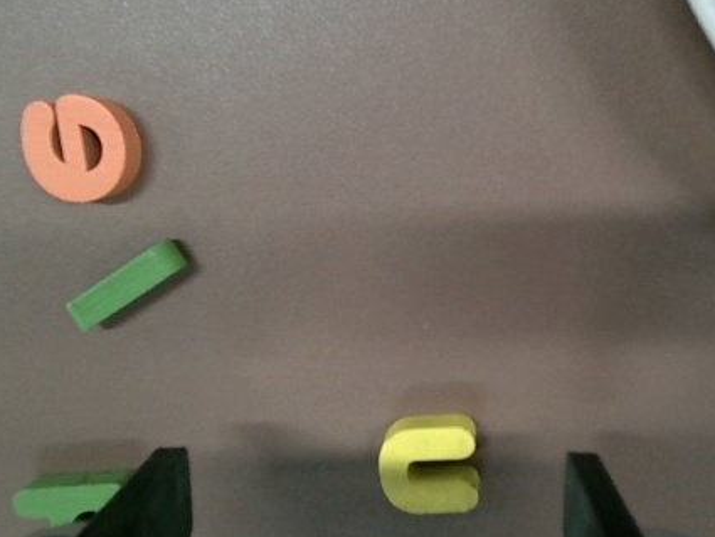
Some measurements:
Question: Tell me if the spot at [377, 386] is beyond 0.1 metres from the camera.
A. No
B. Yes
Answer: B

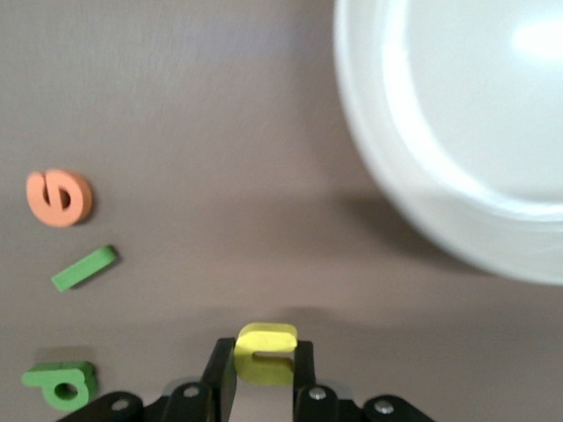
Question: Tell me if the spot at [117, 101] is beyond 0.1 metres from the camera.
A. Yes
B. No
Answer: A

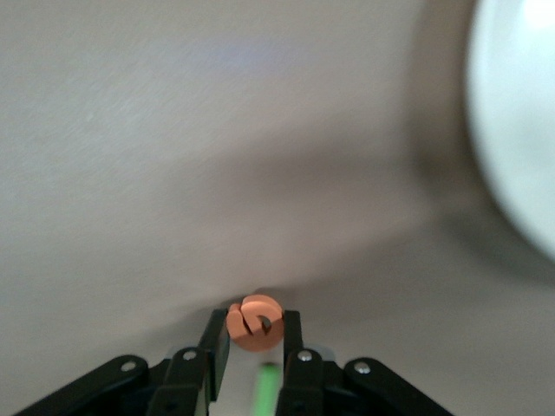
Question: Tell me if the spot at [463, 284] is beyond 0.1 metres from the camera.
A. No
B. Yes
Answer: B

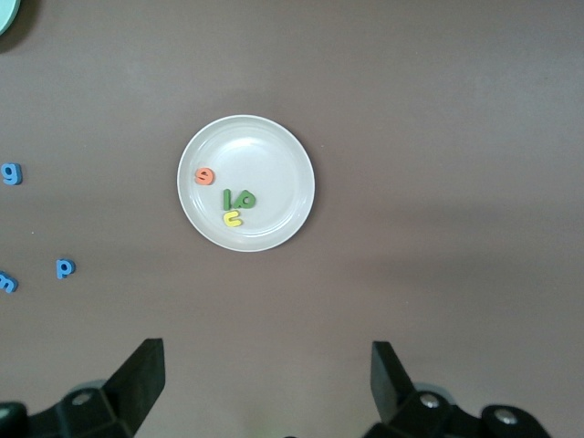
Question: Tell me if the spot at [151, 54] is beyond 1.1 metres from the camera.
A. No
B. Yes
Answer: A

